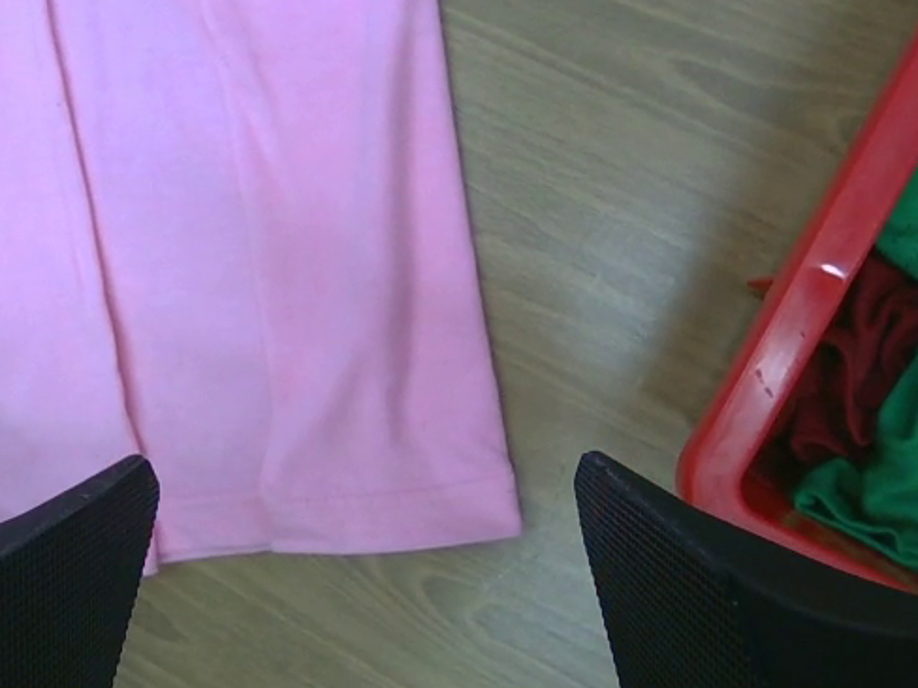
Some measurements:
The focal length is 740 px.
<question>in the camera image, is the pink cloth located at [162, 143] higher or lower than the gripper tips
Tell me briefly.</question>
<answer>The pink cloth located at [162, 143] is higher in the camera image.</answer>
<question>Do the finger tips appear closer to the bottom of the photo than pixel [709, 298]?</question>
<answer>Yes.</answer>
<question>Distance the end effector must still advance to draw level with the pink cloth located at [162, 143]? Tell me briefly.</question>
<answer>About 6.9 inches.</answer>
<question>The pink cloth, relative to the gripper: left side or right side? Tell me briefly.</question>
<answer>The answer is left.</answer>
